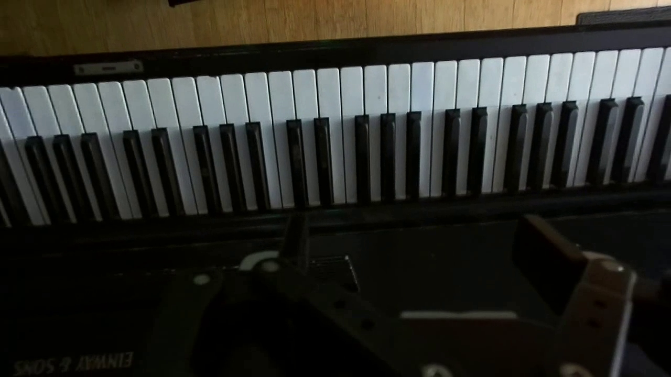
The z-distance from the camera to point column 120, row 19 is 107.4 cm.
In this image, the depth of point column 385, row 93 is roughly 38.5 cm.
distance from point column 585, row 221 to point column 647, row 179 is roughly 8.6 cm
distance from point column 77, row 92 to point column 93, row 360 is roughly 24.6 cm
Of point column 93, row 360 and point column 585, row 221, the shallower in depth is point column 93, row 360.
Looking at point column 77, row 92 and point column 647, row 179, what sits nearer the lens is point column 77, row 92.
